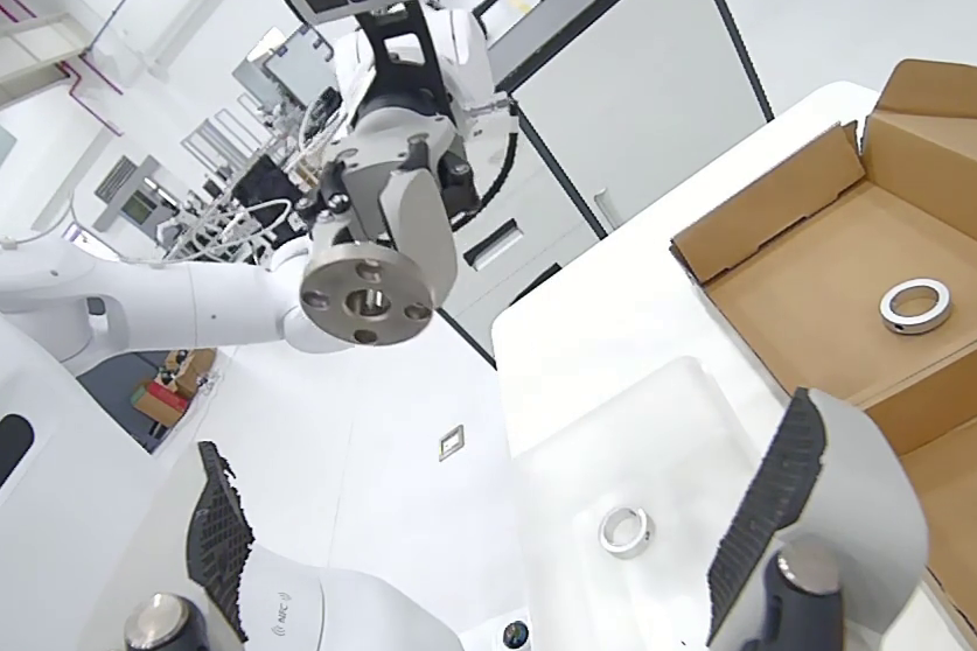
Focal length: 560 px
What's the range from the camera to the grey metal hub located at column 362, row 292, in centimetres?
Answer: It's roughly 23.1 centimetres from the lens.
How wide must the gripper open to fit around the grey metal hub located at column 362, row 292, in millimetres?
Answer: Around 56 millimetres, I'd say.
